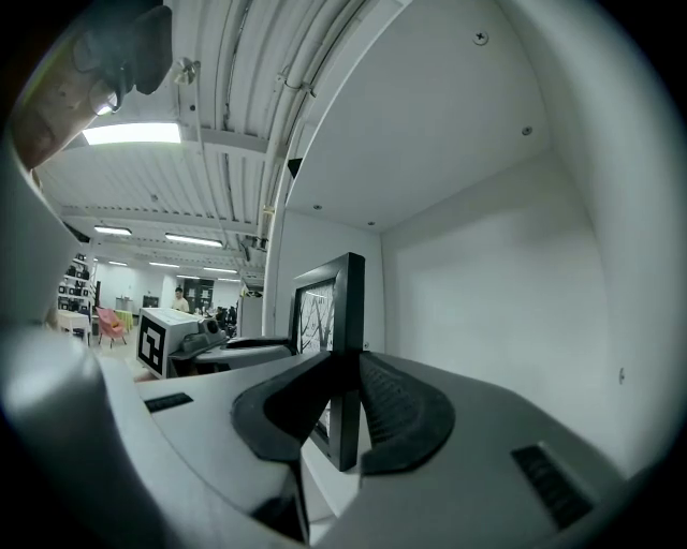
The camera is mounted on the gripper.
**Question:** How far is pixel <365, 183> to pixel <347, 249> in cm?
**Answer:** ~15.4 cm

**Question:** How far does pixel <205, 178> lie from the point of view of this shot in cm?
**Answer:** Depth: 154.6 cm.

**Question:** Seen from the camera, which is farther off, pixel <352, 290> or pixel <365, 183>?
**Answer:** pixel <365, 183>

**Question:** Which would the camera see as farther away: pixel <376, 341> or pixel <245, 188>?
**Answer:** Pixel <245, 188>, by depth.

